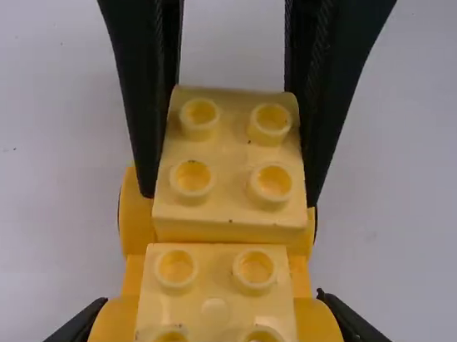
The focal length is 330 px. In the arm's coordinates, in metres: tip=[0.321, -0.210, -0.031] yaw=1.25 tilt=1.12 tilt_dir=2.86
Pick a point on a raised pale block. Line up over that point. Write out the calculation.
Raised pale block: at (229, 160)
Spot straight below the gripper: (214, 314)
Error right in the picture ~ 0.007 m
Error up in the picture ~ 0.019 m
Picture right, in the arm's axes = (cos(yaw), sin(yaw)) = (cos(1.25), sin(1.25)) = (0.315, 0.949)
Picture up, in the arm's axes = (-sin(yaw), cos(yaw)) = (-0.949, 0.315)
Move = error right * picture right + error up * picture up = 0.007 * (0.315, 0.949) + 0.019 * (-0.949, 0.315) = (-0.016, 0.013) m
Target = tip + move = (0.321, -0.210) + (-0.016, 0.013) = (0.305, -0.197) m
Distance to move = sqrt((-0.016)**2 + 0.013**2) = 0.021 m
Lined up to begin with (within 0.02 m)? 0.021 >= 0.02, so no
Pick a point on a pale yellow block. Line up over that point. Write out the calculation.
Pale yellow block: at (216, 306)
Spot straight below the gripper: (214, 314)
Error right in the picture ~ 0.003 m
Error up in the picture ~ -0.009 m (as if seen from straight overhead; perspective puts the point's pixel above the landing spot)
Picture right, in the arm's axes = (cos(yaw), sin(yaw)) = (cos(1.25), sin(1.25)) = (0.315, 0.949)
Picture up, in the arm's axes = (-sin(yaw), cos(yaw)) = (-0.949, 0.315)
Move = error right * picture right + error up * picture up = 0.003 * (0.315, 0.949) + (-0.009) * (-0.949, 0.315) = (0.009, 0.000) m
Target = tip + move = (0.321, -0.210) + (0.009, 0.000) = (0.330, -0.210) m
Distance to move = sqrt(0.009**2 + 0.000**2) = 0.009 m
Lined up to begin with (within 0.02 m)? 0.009 < 0.02, so yes
